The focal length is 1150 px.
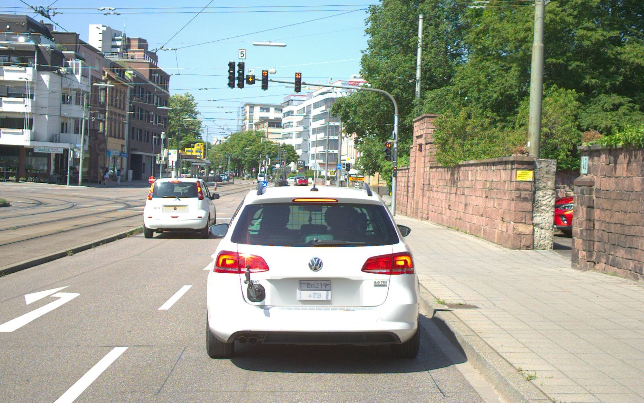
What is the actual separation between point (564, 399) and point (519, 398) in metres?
0.42

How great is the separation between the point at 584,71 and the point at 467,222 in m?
15.6

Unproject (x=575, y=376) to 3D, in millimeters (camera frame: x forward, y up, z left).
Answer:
(8311, -1288, -1845)

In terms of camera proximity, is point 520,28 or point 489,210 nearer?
point 489,210

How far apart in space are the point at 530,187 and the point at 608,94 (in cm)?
2292

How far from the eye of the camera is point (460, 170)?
34.9m

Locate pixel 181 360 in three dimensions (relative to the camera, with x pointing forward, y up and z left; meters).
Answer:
(9.68, -1.36, 1.16)

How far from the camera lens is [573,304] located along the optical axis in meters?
13.3

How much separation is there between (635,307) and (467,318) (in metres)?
2.58

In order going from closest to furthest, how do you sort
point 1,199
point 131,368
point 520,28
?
point 131,368, point 1,199, point 520,28

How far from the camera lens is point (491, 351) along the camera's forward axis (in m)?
9.52

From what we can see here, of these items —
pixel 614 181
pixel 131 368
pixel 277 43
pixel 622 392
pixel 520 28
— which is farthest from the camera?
pixel 277 43

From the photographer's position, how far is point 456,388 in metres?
8.46

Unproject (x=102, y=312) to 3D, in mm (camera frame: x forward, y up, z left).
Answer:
(13071, -1294, 2470)

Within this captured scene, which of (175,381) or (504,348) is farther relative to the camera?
(504,348)

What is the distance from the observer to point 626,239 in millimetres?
17479

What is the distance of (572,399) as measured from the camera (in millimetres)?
7473

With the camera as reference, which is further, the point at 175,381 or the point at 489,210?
the point at 489,210

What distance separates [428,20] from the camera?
193 feet

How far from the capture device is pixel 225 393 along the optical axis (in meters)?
8.19

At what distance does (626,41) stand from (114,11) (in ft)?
89.1

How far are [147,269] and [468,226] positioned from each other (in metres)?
15.5

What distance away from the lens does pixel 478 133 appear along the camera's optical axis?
113ft
